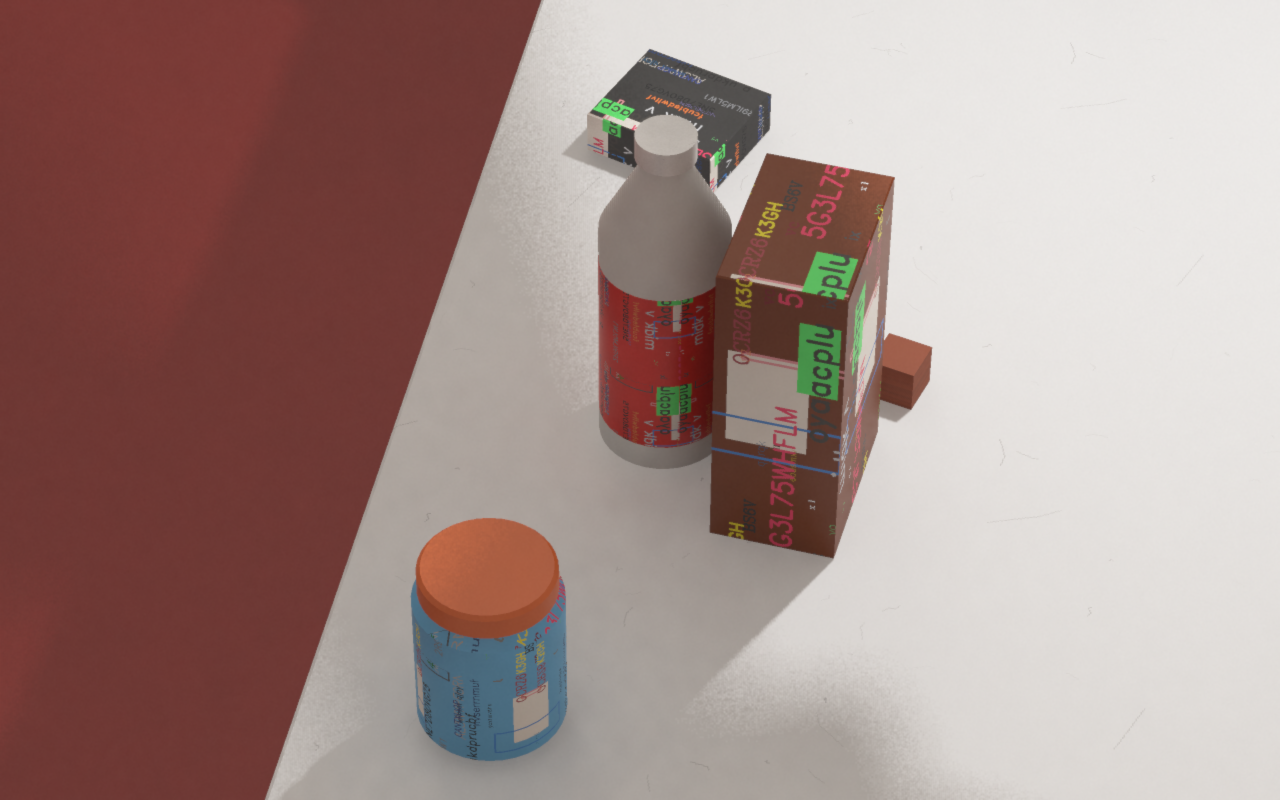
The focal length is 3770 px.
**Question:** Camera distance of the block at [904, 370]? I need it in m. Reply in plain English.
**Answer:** Looks like 1.91 m.

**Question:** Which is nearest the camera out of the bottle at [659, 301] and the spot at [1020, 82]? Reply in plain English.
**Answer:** The nearer one is the bottle at [659, 301].

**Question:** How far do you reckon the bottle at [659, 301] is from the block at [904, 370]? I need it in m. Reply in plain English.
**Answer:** They're about 0.16 m apart.

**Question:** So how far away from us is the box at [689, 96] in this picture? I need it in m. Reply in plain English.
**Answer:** Close to 2.06 m.

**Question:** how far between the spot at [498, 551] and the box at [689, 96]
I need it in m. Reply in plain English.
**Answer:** Close to 0.43 m.

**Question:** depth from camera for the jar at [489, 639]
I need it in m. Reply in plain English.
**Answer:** Its depth is about 1.69 m.

